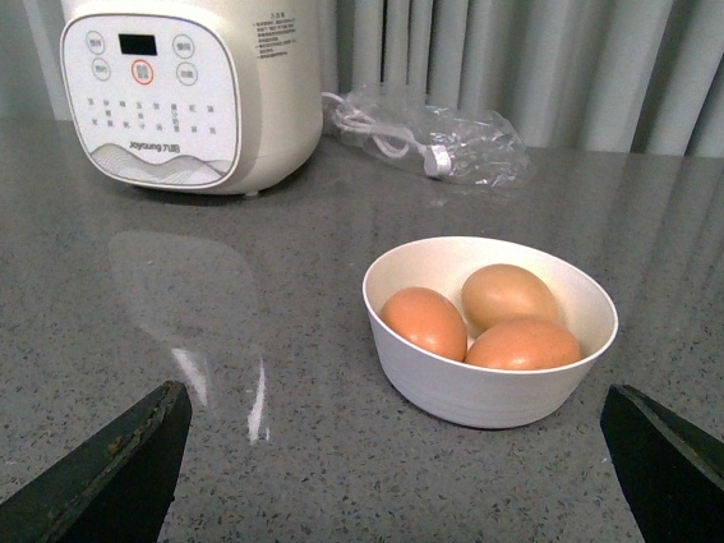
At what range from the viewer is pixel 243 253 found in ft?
1.224

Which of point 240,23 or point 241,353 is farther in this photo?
point 240,23

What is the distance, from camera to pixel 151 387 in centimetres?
24.6

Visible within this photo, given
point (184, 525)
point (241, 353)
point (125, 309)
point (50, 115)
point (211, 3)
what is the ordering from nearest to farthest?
point (184, 525)
point (241, 353)
point (125, 309)
point (211, 3)
point (50, 115)

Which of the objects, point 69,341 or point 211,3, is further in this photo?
point 211,3

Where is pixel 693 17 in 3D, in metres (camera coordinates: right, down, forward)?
(0.365, -0.280, 0.574)

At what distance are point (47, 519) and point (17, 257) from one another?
0.368 m

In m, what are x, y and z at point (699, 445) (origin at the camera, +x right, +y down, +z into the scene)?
(0.053, 0.027, 0.080)

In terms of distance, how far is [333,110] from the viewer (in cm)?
62.8

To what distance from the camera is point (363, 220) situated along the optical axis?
16.98 inches

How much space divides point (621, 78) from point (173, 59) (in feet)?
1.668

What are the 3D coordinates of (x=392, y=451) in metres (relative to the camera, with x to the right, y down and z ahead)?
(0.013, 0.077, 0.216)

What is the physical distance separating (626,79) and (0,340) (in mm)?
664

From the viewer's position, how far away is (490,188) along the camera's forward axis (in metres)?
0.512

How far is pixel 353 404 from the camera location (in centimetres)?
24.1

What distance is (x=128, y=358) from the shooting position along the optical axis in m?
0.265

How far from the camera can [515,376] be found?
0.640 ft

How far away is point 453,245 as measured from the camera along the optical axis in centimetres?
29.4

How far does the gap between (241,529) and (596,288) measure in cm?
19.4

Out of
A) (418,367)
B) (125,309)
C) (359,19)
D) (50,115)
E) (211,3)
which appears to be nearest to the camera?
(418,367)

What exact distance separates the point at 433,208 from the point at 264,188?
16.2cm

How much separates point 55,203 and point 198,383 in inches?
11.82

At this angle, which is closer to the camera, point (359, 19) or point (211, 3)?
point (211, 3)
